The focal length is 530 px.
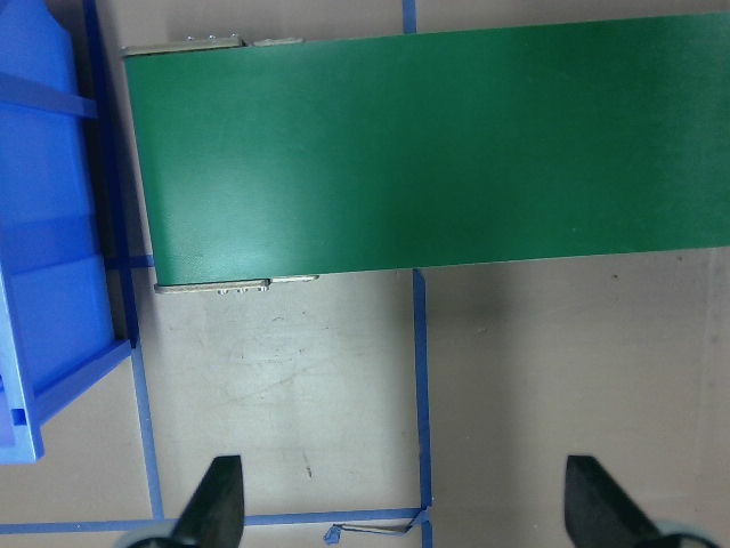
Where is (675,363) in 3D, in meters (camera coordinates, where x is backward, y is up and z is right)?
(-0.448, -0.074, 0.261)

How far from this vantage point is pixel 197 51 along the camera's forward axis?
338 mm

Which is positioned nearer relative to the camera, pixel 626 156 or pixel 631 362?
pixel 626 156

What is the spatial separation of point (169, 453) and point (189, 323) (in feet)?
0.40

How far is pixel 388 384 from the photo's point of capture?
1.484ft

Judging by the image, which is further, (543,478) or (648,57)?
(543,478)

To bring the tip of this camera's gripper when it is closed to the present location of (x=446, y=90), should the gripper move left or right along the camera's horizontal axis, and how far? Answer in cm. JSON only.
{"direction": "right", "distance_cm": 3.9}

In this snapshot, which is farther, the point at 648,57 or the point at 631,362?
the point at 631,362

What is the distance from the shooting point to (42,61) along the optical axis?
0.35 metres

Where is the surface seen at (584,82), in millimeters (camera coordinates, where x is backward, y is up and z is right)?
(-343, 125, 140)

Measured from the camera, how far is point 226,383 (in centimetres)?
45.3

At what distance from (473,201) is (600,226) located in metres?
0.09

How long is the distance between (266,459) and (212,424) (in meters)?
0.06

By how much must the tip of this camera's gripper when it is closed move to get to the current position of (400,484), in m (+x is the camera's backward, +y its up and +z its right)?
(-0.309, -0.127, 0.017)

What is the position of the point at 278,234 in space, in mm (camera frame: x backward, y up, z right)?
(-360, 28, -61)

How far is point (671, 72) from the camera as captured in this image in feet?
1.12

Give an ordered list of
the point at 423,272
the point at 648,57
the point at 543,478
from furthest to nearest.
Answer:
the point at 543,478, the point at 423,272, the point at 648,57

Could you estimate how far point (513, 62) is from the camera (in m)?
0.34

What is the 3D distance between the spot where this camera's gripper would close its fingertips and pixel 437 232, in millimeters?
220

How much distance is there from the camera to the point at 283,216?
358mm

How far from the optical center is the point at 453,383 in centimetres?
45.2

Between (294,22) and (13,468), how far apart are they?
0.45 m

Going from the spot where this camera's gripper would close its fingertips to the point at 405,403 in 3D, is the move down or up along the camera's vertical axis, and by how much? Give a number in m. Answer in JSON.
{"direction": "down", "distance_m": 0.052}

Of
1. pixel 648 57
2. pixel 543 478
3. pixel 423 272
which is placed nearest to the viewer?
pixel 648 57

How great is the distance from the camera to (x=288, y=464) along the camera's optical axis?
1.531 feet

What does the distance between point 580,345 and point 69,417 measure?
0.44 m

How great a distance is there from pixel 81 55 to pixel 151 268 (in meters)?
0.17
